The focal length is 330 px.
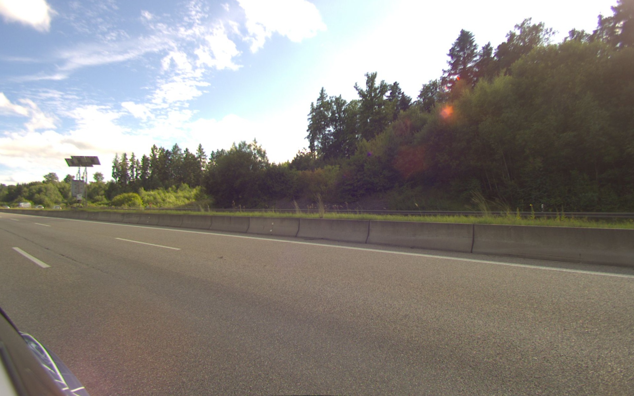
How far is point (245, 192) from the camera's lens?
54.3 metres

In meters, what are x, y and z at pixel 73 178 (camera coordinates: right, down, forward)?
(-30.24, -2.26, 41.69)

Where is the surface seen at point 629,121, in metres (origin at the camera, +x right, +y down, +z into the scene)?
(22.53, -5.18, 23.42)

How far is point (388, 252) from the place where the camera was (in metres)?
9.68

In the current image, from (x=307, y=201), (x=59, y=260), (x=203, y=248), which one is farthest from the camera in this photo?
(x=307, y=201)

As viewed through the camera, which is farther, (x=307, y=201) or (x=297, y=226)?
(x=307, y=201)

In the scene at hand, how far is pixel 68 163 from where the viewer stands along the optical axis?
41.5 metres

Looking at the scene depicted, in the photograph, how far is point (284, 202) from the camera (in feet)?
163

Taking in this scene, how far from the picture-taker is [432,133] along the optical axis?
3253 centimetres

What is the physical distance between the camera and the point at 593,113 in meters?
23.2

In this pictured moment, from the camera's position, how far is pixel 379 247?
10.7m

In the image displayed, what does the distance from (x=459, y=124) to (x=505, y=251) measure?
2452 centimetres

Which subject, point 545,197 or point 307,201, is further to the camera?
point 307,201

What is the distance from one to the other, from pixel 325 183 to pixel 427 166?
16091mm

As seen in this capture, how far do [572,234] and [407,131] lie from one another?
35423 mm

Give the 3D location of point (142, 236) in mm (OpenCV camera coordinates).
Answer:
(-8347, 1885, 16229)

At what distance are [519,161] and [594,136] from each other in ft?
16.5

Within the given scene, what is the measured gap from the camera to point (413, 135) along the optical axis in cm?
3976

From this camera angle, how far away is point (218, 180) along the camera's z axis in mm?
56384

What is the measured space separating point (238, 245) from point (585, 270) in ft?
31.9

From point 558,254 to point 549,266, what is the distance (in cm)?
108

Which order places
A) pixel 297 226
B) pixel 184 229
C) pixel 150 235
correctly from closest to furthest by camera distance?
pixel 297 226, pixel 150 235, pixel 184 229
